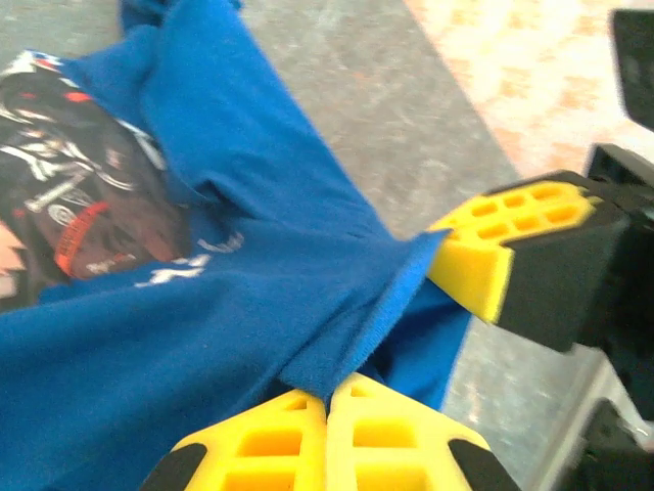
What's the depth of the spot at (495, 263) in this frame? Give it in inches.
5.7

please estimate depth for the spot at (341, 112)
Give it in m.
0.434

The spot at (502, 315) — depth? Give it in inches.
6.1

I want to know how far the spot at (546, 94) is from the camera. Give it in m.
0.594

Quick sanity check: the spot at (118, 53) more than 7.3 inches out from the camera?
yes

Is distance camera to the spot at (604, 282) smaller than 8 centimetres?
no

